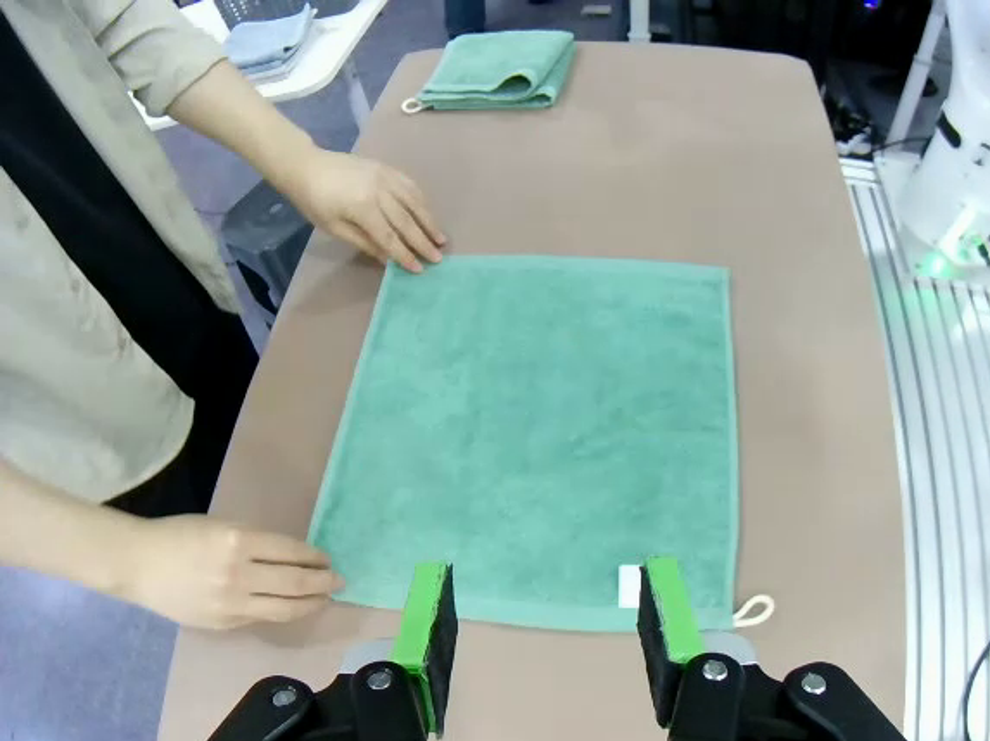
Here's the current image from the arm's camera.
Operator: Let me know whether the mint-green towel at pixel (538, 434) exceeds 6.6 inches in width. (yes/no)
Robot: Yes
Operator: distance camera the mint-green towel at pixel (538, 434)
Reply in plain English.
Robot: The picture puts the mint-green towel at pixel (538, 434) at a depth of 19.9 inches.
